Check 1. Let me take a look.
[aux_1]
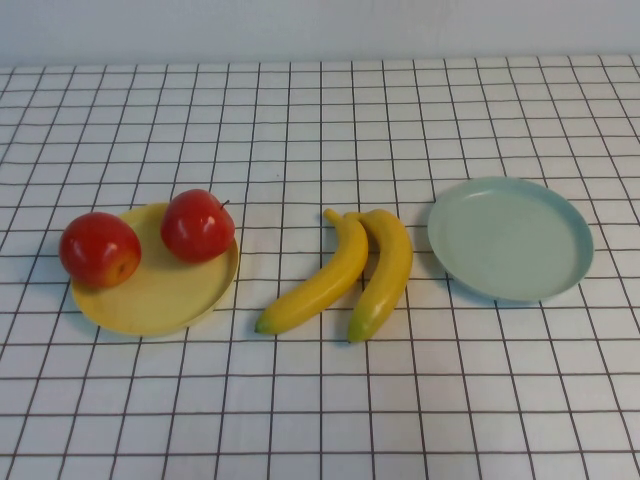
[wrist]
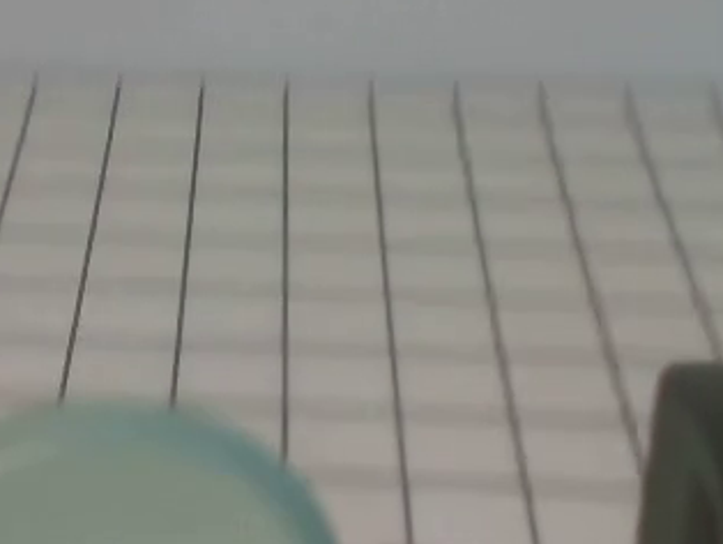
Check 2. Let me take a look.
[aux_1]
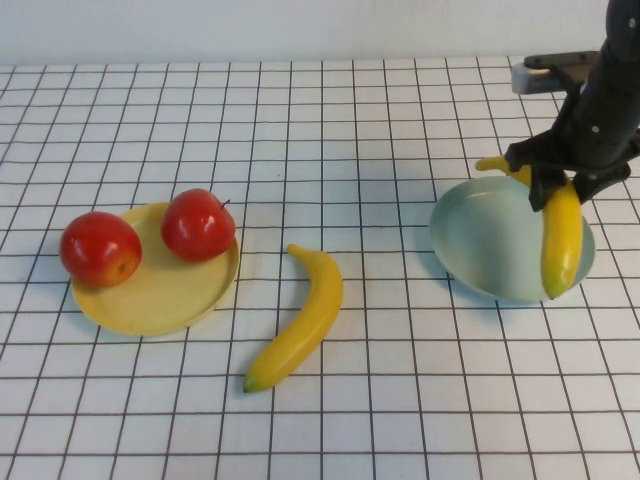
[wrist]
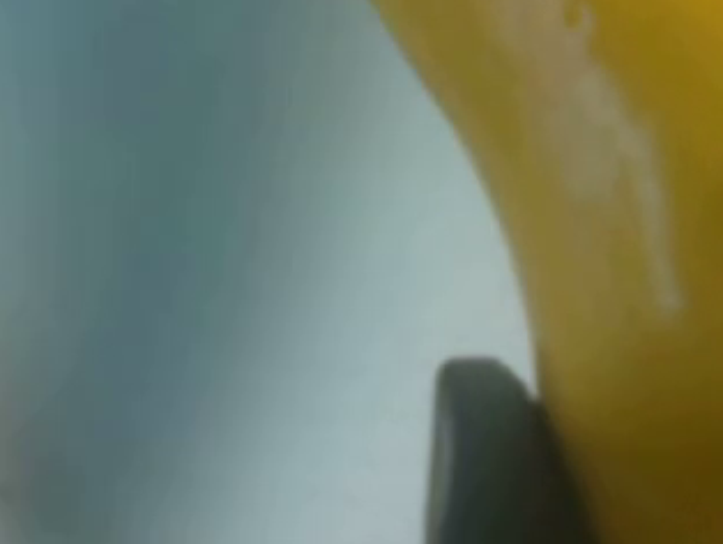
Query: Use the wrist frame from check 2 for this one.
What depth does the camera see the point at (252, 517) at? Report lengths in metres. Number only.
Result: 0.213
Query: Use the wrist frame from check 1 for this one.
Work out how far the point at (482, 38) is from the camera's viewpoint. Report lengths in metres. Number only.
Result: 0.777
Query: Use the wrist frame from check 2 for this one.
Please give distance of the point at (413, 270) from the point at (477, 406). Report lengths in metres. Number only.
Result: 0.099
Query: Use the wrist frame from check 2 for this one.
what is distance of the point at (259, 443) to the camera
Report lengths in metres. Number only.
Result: 0.210
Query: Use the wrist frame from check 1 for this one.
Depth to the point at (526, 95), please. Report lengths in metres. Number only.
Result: 0.790
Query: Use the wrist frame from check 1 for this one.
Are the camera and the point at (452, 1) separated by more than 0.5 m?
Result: yes
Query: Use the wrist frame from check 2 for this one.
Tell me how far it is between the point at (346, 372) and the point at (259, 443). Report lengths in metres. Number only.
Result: 0.017
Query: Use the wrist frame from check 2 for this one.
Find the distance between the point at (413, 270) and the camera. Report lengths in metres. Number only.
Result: 0.205
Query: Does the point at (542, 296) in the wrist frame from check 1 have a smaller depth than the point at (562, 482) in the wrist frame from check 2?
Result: no
